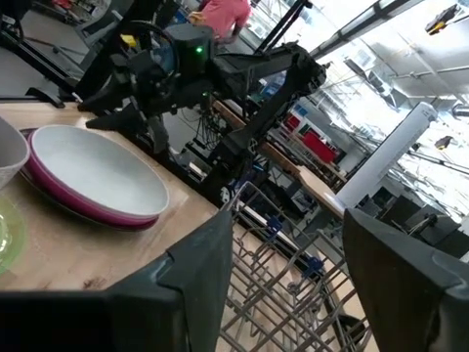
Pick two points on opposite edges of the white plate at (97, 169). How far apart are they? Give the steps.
True span ≈ 19.8 cm
Opposite edges: (35, 133), (164, 207)
Span in pixels = √((164 - 35)² + (207 - 133)²) = 149 px
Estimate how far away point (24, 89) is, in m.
0.61
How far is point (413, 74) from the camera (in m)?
5.09
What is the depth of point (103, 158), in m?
0.53
